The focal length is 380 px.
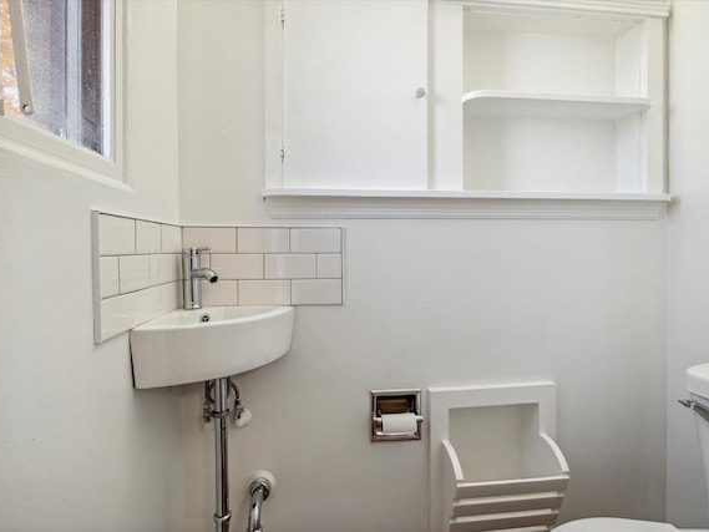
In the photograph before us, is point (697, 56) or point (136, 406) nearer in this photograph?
point (136, 406)

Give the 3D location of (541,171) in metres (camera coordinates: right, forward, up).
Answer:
(0.71, 1.44, 0.36)

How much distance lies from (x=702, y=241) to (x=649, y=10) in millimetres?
845

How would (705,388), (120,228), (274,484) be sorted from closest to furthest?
(120,228) < (705,388) < (274,484)

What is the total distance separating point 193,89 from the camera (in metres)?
1.22

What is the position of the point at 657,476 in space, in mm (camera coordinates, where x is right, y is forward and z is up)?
(1119, 1389, -777)

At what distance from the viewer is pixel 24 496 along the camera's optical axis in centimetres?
55

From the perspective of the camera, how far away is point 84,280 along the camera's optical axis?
0.71 m

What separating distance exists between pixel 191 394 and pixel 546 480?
1124 millimetres

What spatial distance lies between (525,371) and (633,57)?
1.24 m

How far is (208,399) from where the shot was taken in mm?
1183

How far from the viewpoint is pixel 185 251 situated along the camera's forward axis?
3.85 ft

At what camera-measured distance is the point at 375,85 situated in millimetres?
1263

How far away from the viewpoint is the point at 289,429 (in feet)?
4.10

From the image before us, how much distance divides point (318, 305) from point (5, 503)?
84 cm

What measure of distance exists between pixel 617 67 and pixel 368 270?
4.16ft

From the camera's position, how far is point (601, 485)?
4.50ft

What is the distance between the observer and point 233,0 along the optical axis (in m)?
1.22

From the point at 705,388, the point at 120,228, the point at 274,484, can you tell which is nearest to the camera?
the point at 120,228

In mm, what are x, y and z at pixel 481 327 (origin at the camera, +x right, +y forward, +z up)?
(443, 1321, -212)

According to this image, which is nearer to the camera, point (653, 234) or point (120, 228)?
point (120, 228)

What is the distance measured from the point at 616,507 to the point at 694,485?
0.86ft

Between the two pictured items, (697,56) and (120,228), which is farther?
(697,56)
